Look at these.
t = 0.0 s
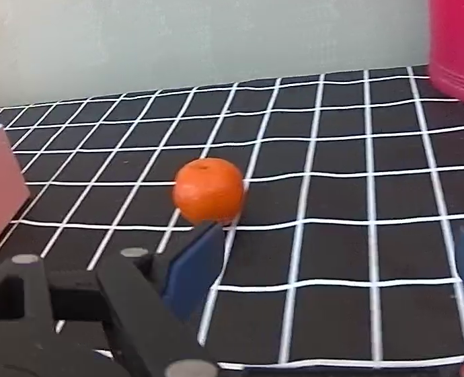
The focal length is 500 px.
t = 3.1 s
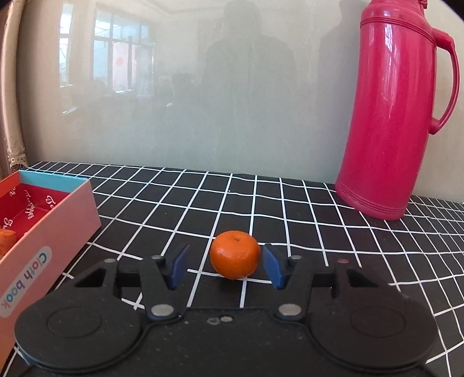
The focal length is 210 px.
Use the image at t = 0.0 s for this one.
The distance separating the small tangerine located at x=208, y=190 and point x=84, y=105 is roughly 10.5 inches.
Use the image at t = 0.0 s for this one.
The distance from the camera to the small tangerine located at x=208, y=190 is 10.5 inches.
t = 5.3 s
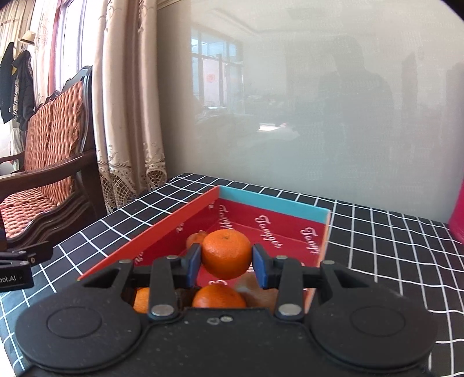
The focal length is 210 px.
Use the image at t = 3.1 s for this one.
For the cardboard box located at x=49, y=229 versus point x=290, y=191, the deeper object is point x=290, y=191.
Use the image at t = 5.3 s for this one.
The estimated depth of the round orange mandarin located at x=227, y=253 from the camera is 4.6 inches.
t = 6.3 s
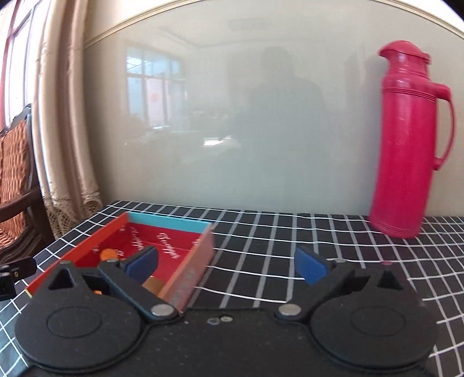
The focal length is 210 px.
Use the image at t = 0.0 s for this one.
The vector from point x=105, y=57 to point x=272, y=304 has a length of 14.8 inches.
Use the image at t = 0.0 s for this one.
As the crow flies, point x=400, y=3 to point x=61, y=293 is 16.5 inches.
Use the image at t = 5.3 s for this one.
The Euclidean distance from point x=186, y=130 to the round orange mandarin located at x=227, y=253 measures 20.7 inches.
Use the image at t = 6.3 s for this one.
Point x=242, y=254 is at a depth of 13.2 inches.
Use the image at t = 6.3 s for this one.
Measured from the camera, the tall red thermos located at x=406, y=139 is 10.9 inches away.
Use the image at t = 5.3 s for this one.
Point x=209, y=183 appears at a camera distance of 19.4 inches.
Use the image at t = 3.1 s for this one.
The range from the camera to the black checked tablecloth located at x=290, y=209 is 10.5 inches.
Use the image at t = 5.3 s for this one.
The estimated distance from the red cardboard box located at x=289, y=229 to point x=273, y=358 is 10.4 inches.
